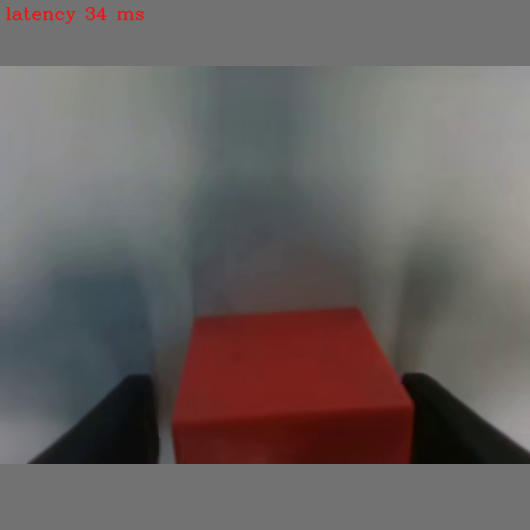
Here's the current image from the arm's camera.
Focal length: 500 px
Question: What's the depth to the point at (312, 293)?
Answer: Approx. 133 mm.

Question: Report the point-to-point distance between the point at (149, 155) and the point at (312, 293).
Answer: Approx. 53 mm.

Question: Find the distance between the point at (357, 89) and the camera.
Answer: Approx. 117 mm.

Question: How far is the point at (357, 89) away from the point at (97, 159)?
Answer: Approx. 63 mm.

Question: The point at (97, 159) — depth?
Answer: Approx. 121 mm.

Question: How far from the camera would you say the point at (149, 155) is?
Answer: Approx. 121 mm.

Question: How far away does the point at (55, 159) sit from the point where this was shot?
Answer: Approx. 120 mm.

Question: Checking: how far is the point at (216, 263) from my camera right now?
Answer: Approx. 129 mm.

